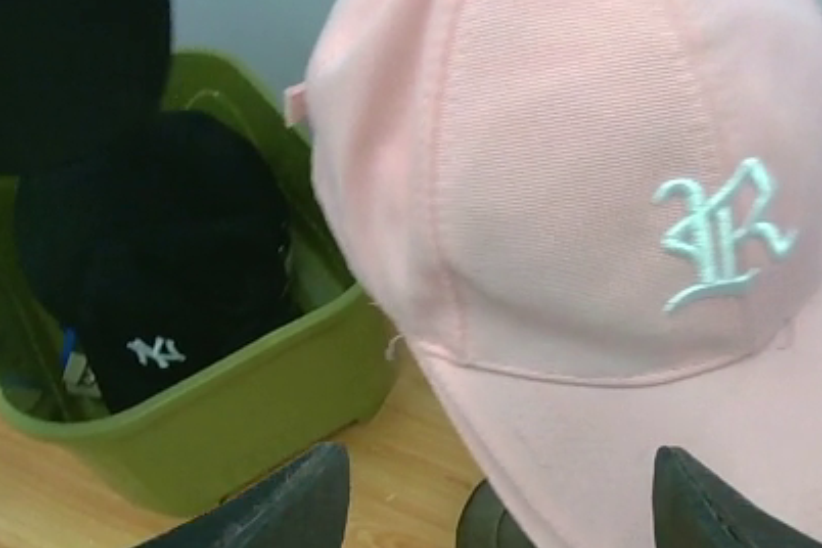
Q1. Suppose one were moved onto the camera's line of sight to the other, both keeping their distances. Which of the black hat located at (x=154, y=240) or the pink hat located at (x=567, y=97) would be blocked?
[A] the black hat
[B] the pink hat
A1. [A] the black hat

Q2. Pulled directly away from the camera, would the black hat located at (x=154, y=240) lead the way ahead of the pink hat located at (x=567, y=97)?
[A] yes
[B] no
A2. [A] yes

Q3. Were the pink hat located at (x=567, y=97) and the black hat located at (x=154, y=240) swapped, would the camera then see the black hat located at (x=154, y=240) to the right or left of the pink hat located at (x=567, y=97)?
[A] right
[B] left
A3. [A] right

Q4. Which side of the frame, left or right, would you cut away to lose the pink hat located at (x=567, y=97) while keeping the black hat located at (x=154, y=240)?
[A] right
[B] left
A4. [A] right

